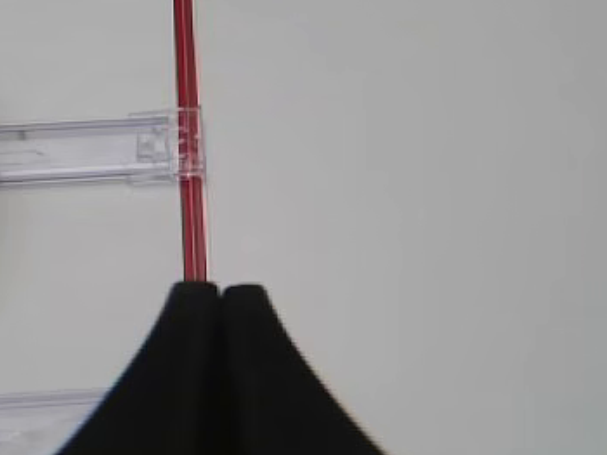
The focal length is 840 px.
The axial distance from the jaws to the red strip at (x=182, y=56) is 0.269 m.
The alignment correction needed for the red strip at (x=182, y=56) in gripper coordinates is 0.016 m left and 0.050 m down.
